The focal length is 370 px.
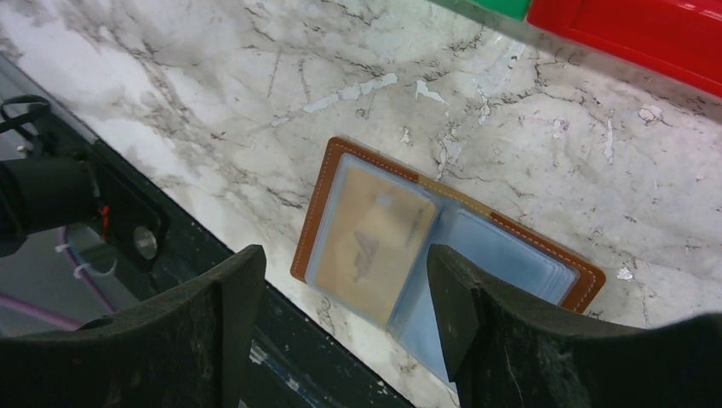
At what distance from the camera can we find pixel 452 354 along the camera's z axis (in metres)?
0.116

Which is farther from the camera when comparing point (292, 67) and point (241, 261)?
point (292, 67)

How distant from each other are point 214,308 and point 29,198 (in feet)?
0.966

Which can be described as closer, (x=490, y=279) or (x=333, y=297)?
(x=490, y=279)

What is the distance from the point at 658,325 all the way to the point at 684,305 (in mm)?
14

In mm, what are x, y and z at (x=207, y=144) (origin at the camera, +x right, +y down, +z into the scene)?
(-116, -46, 272)

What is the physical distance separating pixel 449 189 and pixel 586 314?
0.093 meters

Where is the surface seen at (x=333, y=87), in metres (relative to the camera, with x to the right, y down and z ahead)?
(-0.018, -0.069, 0.216)

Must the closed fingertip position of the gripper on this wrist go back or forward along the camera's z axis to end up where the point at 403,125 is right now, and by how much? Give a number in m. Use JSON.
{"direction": "forward", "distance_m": 0.054}

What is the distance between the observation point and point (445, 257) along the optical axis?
0.125 metres

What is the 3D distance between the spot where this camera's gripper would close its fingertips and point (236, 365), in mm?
58

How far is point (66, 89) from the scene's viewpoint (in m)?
0.335

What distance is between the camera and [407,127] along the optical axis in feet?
0.662

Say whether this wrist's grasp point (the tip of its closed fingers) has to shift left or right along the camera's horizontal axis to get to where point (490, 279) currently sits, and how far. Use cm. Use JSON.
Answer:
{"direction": "right", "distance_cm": 4.3}

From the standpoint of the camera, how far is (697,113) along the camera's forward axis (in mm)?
147

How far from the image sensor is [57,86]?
1.116ft

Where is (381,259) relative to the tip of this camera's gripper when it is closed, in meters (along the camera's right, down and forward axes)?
(0.017, 0.013, 0.066)

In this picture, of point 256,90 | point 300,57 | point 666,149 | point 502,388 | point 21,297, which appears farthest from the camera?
point 21,297

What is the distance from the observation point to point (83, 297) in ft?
1.340

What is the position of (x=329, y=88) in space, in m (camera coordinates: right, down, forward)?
(-0.020, -0.069, 0.217)

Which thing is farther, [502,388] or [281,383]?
[281,383]

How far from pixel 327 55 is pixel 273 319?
19.7 cm

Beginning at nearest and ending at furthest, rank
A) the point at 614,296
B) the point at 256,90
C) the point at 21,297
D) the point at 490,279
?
the point at 490,279, the point at 614,296, the point at 256,90, the point at 21,297

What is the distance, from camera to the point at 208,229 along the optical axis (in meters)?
0.295

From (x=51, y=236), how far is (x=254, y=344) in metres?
0.289

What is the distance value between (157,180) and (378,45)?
0.731 feet

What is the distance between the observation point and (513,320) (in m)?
0.072
